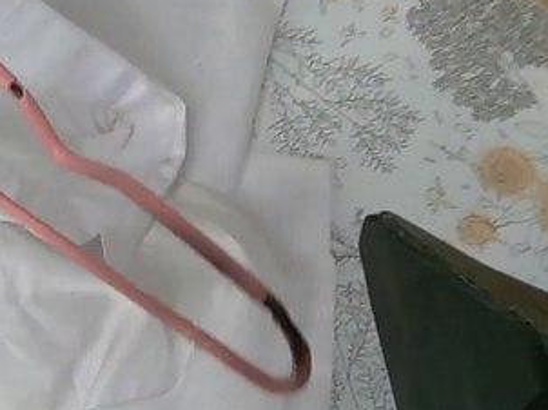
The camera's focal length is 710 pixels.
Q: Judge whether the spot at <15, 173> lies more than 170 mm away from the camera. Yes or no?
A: yes
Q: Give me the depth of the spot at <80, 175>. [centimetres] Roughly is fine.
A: Depth: 33 cm.
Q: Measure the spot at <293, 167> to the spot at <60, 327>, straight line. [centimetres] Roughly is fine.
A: It comes to 17 cm.
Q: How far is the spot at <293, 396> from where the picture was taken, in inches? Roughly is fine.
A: Looks like 16 in.
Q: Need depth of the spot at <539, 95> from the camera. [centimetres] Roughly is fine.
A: Around 43 cm.
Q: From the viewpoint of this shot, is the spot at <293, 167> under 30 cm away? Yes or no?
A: no
